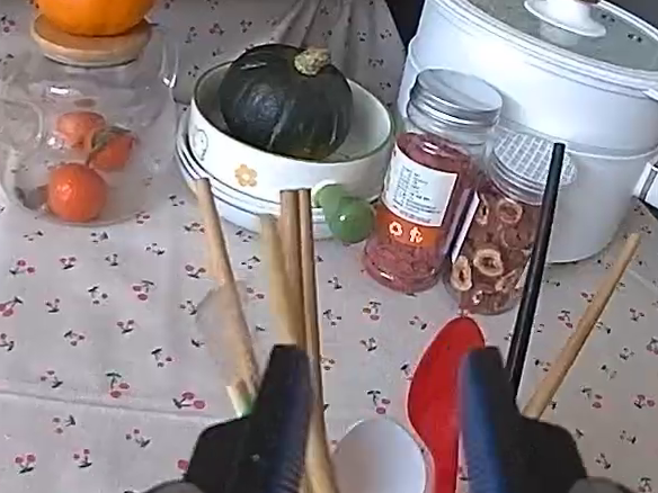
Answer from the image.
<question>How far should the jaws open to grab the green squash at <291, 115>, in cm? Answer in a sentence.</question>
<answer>From the image, the width of the green squash at <291, 115> is estimated at 9.9 cm.</answer>
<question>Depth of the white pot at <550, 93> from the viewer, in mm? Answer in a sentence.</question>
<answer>From the lens, the white pot at <550, 93> is about 446 mm away.</answer>
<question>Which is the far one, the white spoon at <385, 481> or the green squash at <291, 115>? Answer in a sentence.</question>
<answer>As for the white spoon at <385, 481> and the green squash at <291, 115>, the farther away is the green squash.</answer>
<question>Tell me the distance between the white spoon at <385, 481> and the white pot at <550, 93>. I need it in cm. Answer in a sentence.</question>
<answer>The vector from the white spoon at <385, 481> to the white pot at <550, 93> has a length of 30.6 cm.</answer>
